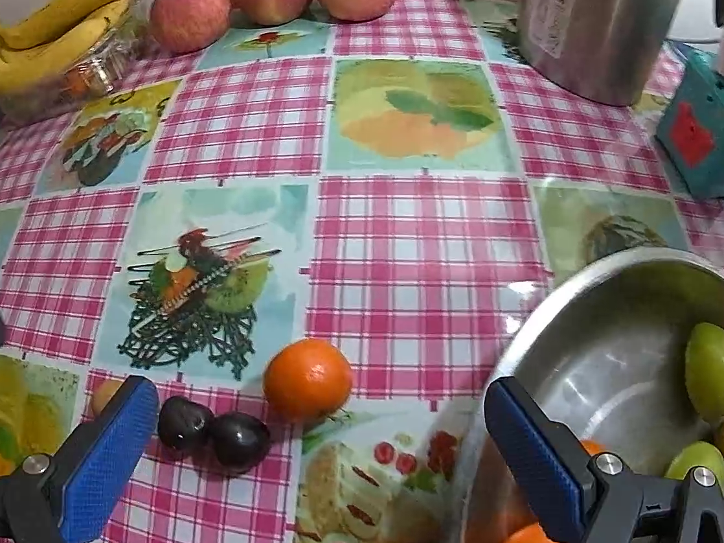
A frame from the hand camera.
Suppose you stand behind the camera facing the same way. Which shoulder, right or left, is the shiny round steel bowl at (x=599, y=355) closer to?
right

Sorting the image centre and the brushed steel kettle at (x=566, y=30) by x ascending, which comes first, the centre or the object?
the centre

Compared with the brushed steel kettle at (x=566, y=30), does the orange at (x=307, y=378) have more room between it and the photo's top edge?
yes

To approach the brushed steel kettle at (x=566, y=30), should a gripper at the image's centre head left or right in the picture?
right

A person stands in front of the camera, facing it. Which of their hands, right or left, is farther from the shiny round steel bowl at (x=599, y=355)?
right

